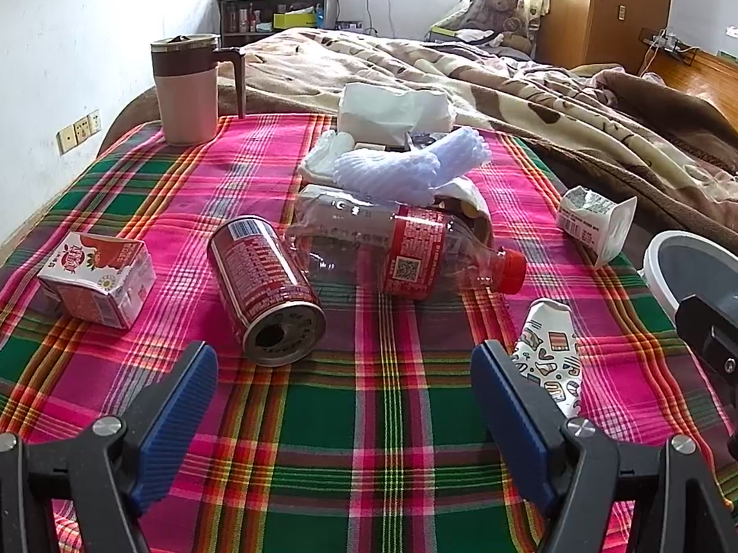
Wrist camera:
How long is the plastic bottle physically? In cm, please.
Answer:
15.9
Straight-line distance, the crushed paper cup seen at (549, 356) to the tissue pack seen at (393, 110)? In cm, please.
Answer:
34.1
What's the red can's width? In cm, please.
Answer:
4.6
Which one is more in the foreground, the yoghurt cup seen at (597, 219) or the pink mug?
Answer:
yoghurt cup
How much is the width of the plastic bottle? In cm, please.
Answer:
5.6
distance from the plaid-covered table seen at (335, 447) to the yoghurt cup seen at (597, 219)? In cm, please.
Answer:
27.2
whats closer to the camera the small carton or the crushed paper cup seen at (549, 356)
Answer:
crushed paper cup
